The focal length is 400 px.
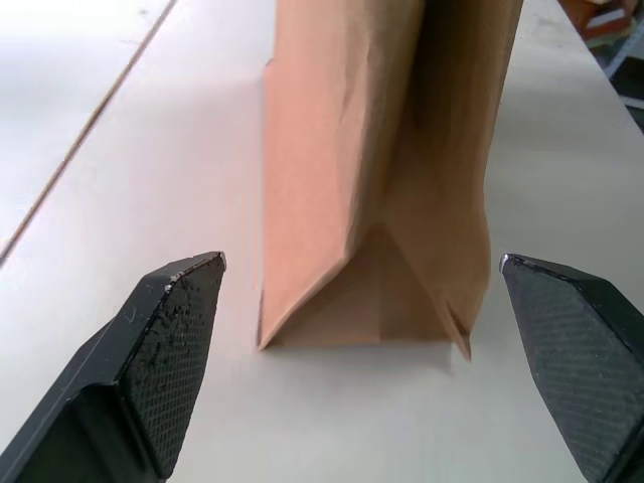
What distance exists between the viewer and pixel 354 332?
0.512 feet

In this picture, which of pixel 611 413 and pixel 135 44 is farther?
pixel 135 44

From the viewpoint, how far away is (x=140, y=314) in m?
0.065

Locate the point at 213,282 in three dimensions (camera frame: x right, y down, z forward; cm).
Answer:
(-2.6, 0.9, 9.5)

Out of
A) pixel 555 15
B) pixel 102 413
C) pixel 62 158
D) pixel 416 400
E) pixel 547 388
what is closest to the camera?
pixel 102 413

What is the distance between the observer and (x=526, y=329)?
91 millimetres

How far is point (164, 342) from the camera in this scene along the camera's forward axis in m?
0.067

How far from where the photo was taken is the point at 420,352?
0.519ft

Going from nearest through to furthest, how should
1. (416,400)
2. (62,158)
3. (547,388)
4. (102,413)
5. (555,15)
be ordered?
(102,413) → (547,388) → (416,400) → (62,158) → (555,15)

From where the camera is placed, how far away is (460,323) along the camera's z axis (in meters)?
0.159

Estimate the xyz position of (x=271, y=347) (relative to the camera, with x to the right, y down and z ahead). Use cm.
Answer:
(-2.0, 4.0, 15.3)

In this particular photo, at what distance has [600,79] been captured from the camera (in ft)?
1.100

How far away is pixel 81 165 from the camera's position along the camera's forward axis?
0.678ft

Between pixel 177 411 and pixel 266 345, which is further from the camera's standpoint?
pixel 266 345

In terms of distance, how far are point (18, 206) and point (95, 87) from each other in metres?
0.096

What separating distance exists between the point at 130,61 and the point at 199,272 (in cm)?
24.1

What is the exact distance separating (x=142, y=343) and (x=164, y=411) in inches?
0.55

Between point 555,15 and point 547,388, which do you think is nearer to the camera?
point 547,388

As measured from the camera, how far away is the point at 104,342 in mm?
62

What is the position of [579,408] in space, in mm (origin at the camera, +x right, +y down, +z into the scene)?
(47, 30, 72)

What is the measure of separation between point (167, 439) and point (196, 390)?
1.3 centimetres

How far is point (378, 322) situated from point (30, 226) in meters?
0.164
